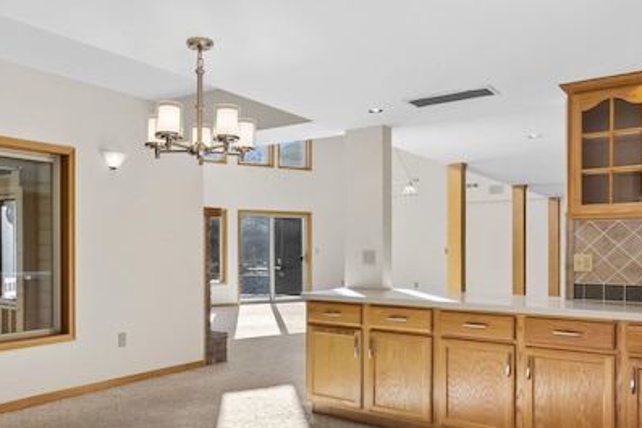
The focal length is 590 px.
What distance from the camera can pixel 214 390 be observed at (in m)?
4.82

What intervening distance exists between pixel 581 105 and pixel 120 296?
3.84m

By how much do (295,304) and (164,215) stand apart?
256 inches

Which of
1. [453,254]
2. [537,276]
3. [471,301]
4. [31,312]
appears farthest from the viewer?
[537,276]

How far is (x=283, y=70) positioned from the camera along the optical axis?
3.58 m

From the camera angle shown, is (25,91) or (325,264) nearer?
(25,91)

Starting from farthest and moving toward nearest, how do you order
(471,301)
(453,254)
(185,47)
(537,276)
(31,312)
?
(537,276) > (453,254) > (31,312) > (471,301) > (185,47)

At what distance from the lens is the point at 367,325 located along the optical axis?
4.02m

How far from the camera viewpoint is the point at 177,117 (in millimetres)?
3299

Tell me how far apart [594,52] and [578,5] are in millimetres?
659

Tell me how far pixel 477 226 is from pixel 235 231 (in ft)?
16.2

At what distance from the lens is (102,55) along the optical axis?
4.18 meters

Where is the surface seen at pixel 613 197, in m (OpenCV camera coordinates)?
(1.75, -0.09, 3.69)

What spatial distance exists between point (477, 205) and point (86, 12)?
34.4 ft

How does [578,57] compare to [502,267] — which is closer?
[578,57]

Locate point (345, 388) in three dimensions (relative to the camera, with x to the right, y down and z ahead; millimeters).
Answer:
(166, 1226, 4057)

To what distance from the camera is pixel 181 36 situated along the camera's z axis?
3006 mm

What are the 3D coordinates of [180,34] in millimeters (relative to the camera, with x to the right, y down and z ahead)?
(-717, -904, 2984)

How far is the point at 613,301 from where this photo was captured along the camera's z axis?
12.6 ft

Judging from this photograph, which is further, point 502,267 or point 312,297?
point 502,267

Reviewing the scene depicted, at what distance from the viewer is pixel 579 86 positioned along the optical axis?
384 cm

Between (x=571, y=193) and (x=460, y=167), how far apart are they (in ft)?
11.4

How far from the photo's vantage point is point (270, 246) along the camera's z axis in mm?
12015
